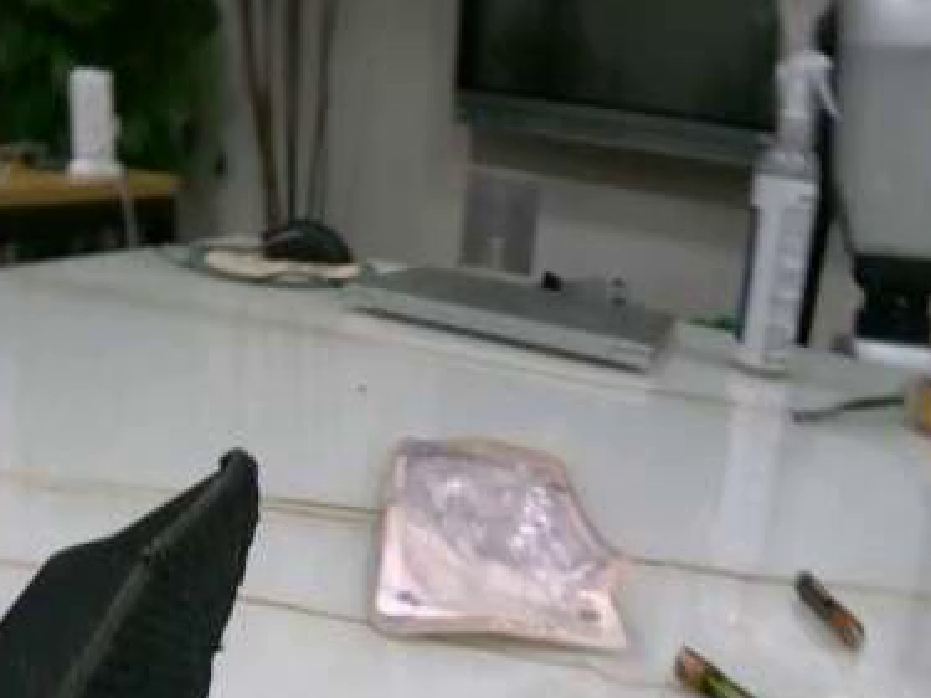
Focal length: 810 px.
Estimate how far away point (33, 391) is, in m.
0.510
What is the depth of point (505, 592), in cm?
35.1
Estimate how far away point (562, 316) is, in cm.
76.6
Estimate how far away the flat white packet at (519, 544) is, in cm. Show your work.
True span ~ 11.2 cm
Opposite edges: (381, 531), (613, 553)
Span in pixels = sqrt((613 - 381)**2 + (553 - 531)**2) = 233 px
Distance from the camera = focal length * true span / span in pixels = 810 * 11.2 / 233 = 38.9 cm
